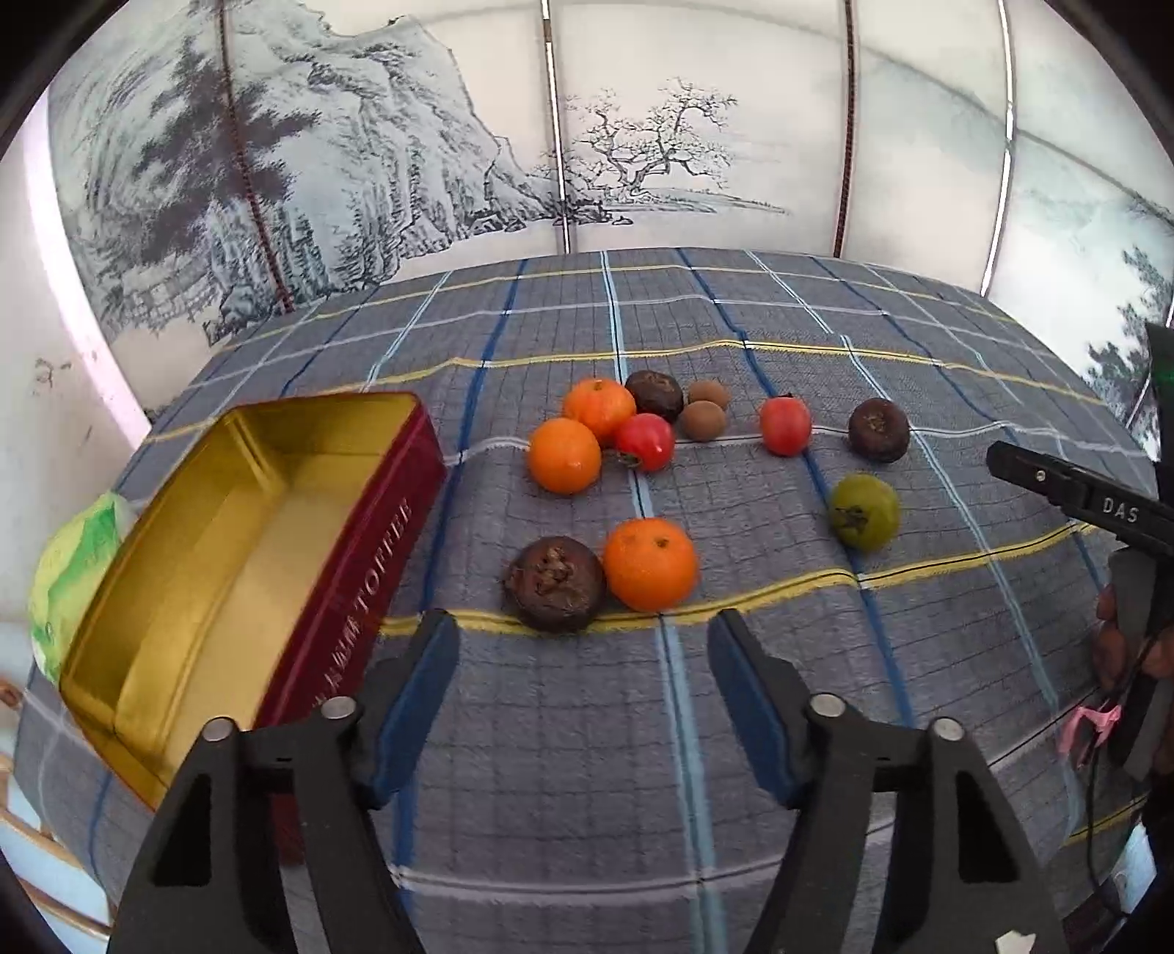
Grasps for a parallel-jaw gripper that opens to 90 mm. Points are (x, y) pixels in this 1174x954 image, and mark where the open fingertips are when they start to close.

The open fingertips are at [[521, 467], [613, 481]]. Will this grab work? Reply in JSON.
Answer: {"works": true}

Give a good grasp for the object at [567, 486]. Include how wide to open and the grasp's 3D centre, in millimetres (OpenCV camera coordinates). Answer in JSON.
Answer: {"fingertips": [[523, 458], [610, 492]], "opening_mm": 53, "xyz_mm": [-10, -13, 231]}

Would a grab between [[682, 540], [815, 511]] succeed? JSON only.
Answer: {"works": false, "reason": "finger_hits_object"}

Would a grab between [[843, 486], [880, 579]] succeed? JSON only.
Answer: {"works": true}

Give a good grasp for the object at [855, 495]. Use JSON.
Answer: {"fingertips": [[806, 499], [905, 560]]}

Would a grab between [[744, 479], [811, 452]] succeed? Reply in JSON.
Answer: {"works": false, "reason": "slips"}

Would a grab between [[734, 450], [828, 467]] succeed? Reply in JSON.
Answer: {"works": false, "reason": "slips"}

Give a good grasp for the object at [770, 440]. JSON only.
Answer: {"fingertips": [[741, 437], [821, 440]]}

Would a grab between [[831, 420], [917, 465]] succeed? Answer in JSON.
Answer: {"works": true}

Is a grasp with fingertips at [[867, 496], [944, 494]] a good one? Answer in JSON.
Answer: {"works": false, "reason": "misses"}

